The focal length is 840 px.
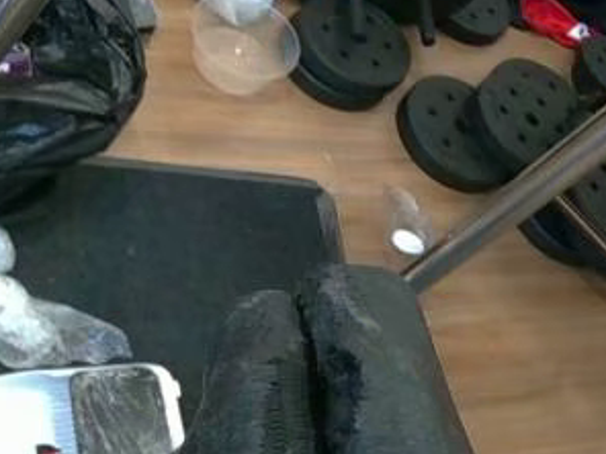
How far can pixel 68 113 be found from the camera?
0.77m

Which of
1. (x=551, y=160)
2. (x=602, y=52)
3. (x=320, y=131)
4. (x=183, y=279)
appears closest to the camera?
(x=551, y=160)

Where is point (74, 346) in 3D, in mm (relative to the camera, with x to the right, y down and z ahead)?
(-225, 118, 815)

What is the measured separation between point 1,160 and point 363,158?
1.805 ft

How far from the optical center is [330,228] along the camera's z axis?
1074 mm

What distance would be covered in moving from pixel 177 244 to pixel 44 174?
19.9 cm

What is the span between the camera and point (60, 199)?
2.977ft

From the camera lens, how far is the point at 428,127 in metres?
1.21

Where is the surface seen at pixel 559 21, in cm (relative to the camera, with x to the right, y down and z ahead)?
(46.8, -37.4, 148.9)

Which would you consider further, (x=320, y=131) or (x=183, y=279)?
(x=320, y=131)

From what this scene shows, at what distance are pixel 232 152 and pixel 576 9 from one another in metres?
0.80

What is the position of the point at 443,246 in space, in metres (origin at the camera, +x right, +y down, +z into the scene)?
(0.082, 0.011, 0.483)

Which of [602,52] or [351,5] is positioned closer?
[351,5]

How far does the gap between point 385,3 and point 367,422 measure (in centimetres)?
124.8

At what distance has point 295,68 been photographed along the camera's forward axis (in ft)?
3.80

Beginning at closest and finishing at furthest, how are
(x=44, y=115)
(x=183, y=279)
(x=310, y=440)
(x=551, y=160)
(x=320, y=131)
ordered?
1. (x=310, y=440)
2. (x=551, y=160)
3. (x=44, y=115)
4. (x=183, y=279)
5. (x=320, y=131)

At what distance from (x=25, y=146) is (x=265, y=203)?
1.140 ft

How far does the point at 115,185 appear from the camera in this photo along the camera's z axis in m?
0.95

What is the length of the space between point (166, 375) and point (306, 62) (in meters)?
0.53

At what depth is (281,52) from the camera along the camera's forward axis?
3.773 ft

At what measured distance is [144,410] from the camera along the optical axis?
0.78 metres

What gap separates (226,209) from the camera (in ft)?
3.31

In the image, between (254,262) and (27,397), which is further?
(254,262)
